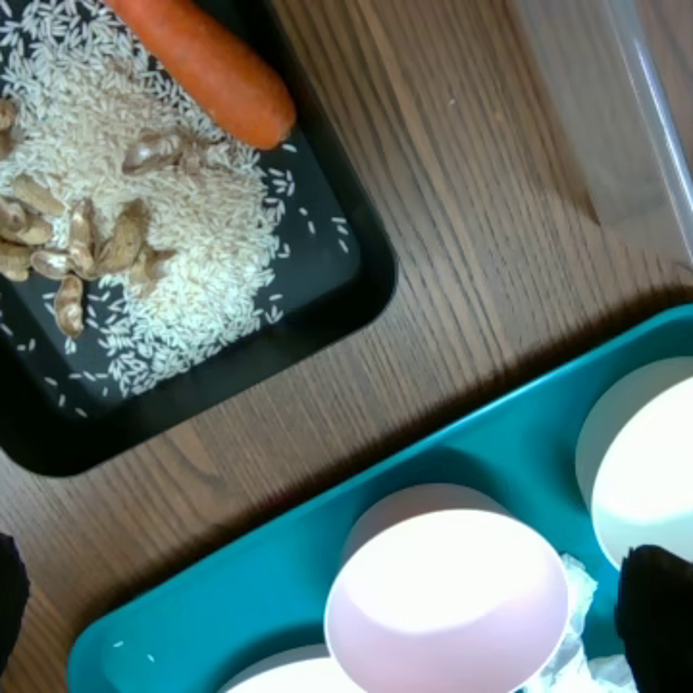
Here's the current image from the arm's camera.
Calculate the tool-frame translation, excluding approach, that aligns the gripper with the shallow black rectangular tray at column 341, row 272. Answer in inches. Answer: 0.3 right, 1.0 down
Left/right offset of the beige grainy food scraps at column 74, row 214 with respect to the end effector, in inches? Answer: 4.2 left
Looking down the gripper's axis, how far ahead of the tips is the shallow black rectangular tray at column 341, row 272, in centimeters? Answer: 20.6
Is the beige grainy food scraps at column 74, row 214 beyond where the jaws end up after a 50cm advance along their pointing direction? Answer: No
